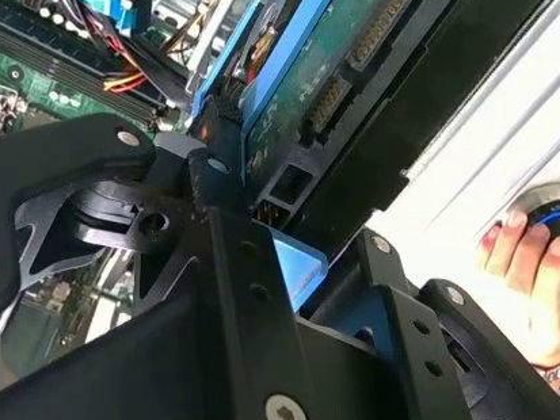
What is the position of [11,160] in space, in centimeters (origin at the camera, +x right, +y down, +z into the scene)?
(-4.3, -0.8, 8.2)

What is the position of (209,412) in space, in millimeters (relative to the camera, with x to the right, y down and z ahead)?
(-9, 25, 66)

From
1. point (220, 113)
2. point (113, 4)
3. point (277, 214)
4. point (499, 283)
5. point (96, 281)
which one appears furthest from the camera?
point (499, 283)

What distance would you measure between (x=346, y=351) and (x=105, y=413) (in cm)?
4.2

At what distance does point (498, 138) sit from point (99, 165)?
39.5 centimetres

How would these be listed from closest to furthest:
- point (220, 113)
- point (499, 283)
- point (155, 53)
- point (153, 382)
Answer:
point (153, 382), point (220, 113), point (155, 53), point (499, 283)

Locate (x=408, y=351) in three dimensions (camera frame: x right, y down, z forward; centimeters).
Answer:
(2.0, 2.2, 8.8)

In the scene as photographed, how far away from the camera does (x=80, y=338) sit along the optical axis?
433mm

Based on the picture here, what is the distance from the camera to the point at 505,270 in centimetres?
45.0

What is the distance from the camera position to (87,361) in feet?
0.211

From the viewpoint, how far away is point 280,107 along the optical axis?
136mm

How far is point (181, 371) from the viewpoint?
7.0 centimetres

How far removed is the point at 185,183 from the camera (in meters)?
0.114

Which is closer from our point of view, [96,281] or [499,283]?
[96,281]

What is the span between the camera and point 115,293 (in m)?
0.480

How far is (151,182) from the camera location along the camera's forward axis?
0.111m

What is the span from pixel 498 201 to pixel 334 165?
1.255 feet

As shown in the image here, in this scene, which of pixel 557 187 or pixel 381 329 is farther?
pixel 557 187

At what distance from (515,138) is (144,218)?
390 millimetres

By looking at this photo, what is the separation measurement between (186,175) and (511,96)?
362 mm

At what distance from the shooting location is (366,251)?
4.65 inches

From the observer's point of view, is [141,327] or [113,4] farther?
[113,4]

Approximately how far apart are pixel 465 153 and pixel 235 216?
1.235ft
